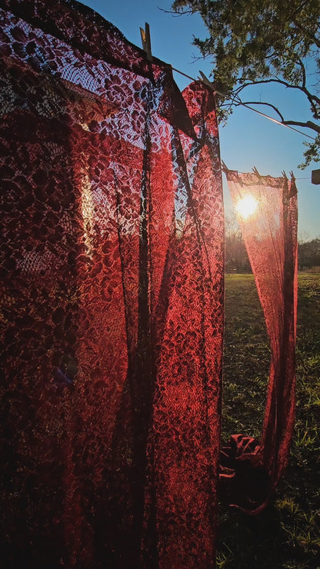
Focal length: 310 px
How long is the wooden clothespin at (146, 41) in actual size? Answer in a sentence.
=> The length of the wooden clothespin at (146, 41) is about 80 millimeters.
Camera-to-wooden clothespin at (146, 41) range? Answer in a sentence.
=> The range from the camera to the wooden clothespin at (146, 41) is 639 millimeters.
